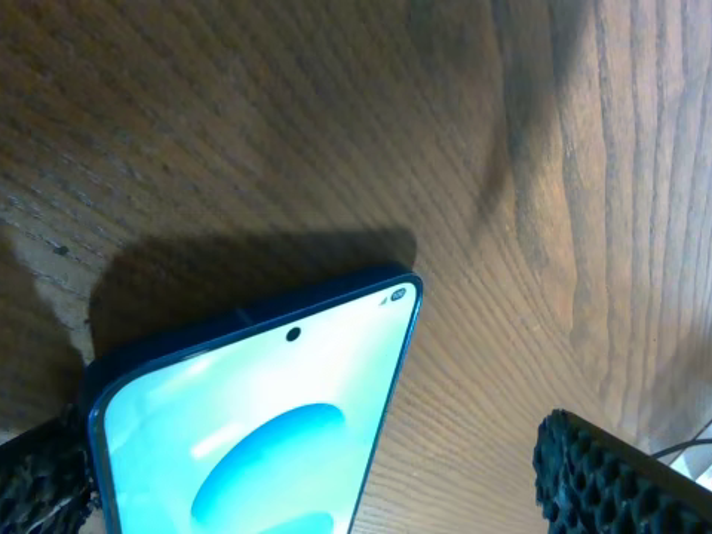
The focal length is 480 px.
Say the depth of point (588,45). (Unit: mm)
118 millimetres
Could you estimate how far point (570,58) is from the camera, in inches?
4.6 inches
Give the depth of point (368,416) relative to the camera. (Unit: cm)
13.2 centimetres
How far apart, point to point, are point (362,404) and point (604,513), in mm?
59 millimetres
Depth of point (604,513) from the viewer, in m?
0.084 metres
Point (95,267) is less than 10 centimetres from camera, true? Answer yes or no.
yes
